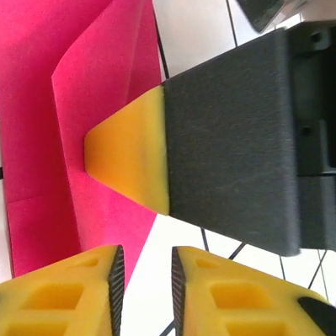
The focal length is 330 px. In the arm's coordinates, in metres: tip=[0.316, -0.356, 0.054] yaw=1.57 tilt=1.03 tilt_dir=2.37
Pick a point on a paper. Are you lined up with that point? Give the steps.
Paper: pixel (27, 62)
Going straight down, the gripper lands at: (54, 247)
Error right in the image: about -0.017 m
Error up in the image: about 0.067 m
Image right, in the arm's axes = (cos(yaw), sin(yaw)) = (cos(1.57), sin(1.57)) = (0.001, 1.000)
Image up, in the arm's axes = (-sin(yaw), cos(yaw)) = (-1.000, 0.001)
Move = error right * image right + error up * image up = -0.017 * (0.001, 1.000) + 0.067 * (-1.000, 0.001) = (-0.067, -0.017) m
New position = tip + move = (0.316, -0.356) + (-0.067, -0.017) = (0.249, -0.373) m
Distance to move = sqrt((-0.067)^2 + (-0.017)^2) = 0.069 m
Lined up (within 0.02 m)? 0.069 >= 0.02, so no
